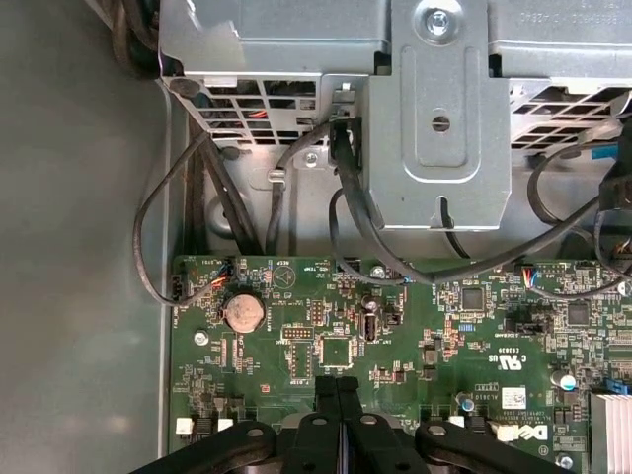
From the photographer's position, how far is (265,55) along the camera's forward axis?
0.446 feet

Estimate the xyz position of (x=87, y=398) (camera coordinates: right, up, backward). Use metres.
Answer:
(-0.080, -0.055, -0.137)

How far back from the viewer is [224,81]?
141 millimetres

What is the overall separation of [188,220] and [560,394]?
0.227 metres

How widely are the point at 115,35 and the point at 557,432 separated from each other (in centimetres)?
27.9

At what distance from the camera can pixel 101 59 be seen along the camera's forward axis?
0.472 ft

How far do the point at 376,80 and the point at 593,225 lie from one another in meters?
0.162

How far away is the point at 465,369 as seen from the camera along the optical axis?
0.689ft

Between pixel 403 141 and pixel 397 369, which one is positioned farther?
pixel 397 369

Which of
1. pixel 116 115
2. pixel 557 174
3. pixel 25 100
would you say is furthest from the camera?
pixel 557 174

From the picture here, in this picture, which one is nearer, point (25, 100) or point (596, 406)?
point (25, 100)

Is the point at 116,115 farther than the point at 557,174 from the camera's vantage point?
No

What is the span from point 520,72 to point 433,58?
3.2 centimetres

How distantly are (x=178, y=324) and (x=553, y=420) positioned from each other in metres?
0.208

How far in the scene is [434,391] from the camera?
0.686 feet

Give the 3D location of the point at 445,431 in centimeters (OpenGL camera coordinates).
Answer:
(3.6, -5.2, -10.6)

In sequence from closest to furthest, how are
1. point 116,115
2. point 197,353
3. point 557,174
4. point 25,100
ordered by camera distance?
point 25,100 < point 116,115 < point 197,353 < point 557,174

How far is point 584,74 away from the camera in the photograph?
137mm

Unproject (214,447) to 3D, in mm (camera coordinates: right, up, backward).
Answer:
(-25, -52, -98)

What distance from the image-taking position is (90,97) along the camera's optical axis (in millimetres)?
137

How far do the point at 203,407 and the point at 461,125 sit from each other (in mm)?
184

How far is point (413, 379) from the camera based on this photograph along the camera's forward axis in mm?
210

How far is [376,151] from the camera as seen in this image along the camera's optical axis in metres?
0.133
